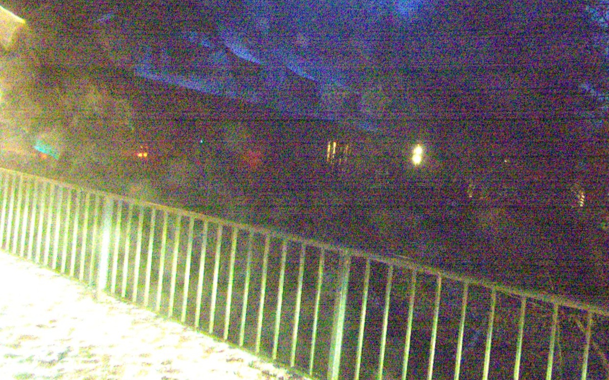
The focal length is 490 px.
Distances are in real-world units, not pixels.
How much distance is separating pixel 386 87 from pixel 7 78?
1515cm

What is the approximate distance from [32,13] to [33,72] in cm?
160

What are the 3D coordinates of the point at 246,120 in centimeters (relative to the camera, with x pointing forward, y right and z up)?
(1213, -142, 166)

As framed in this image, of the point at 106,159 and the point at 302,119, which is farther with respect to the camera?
the point at 302,119

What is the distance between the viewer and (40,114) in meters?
13.8

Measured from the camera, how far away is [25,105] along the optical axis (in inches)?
540

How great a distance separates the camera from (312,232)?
52.1 feet

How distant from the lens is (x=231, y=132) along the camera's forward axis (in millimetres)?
11780

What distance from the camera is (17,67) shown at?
13.4 metres

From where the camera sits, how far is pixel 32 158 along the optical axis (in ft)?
37.1

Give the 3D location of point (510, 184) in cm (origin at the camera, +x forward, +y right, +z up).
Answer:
(893, 378, 11)

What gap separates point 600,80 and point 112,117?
18.6 m

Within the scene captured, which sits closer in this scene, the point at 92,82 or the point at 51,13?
the point at 92,82

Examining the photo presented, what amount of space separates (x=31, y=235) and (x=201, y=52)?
13497mm

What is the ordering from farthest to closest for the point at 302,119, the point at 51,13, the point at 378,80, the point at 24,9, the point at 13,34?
the point at 378,80, the point at 302,119, the point at 24,9, the point at 51,13, the point at 13,34

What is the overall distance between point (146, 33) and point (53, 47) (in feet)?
6.56

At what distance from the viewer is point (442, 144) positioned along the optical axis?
22126mm

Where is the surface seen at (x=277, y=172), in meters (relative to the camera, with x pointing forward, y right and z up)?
(12.73, -0.69, 0.45)

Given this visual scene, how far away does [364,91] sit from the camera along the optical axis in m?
23.6

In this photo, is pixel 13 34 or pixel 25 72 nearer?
pixel 13 34

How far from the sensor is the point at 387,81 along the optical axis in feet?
74.4

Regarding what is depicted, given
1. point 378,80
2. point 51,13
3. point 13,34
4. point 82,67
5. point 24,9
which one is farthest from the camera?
point 378,80

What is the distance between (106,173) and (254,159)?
364 cm
